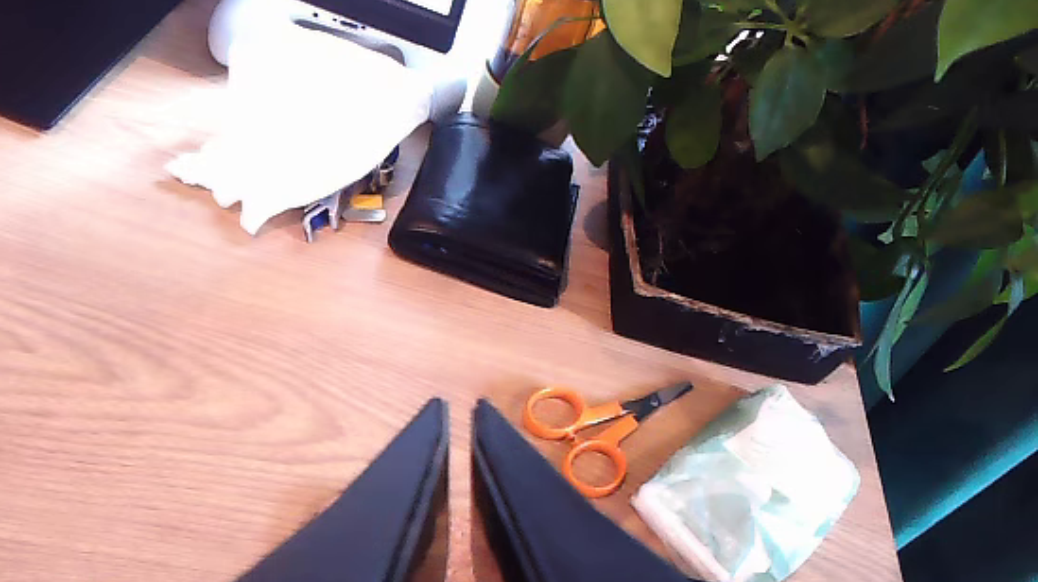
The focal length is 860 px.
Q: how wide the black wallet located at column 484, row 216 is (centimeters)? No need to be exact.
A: I'd say 9 cm.
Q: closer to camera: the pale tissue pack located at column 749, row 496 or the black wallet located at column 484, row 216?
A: The pale tissue pack is closest.
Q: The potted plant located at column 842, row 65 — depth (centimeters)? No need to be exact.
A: Approximately 32 cm.
